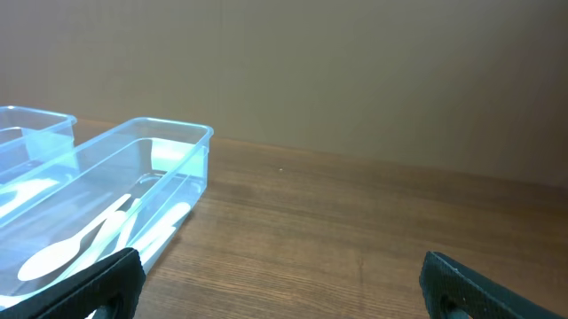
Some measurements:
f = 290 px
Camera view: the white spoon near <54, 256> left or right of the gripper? Relative to the end effector, the white spoon near <54, 256> falls on the left.
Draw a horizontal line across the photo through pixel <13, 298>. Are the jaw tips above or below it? The jaw tips appear above pixel <13, 298> in the photo.
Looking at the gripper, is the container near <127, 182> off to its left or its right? For alignment with the container near <127, 182>, the direction of travel is left.
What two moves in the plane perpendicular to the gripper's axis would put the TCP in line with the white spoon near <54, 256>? Aligning the claw with the white spoon near <54, 256> in the gripper's own frame takes 9.8 in left and 6.2 in down.
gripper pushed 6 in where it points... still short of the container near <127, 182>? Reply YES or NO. YES.
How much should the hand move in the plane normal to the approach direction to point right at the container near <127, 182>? To center the container near <127, 182> on the tool axis, the gripper moves 9.7 in left and 6.0 in down.
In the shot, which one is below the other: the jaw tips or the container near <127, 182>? The jaw tips appear below the container near <127, 182> in the shot.
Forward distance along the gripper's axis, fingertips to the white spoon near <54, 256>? The forward distance from the fingertips along the gripper's axis to the white spoon near <54, 256> is 6.5 in.
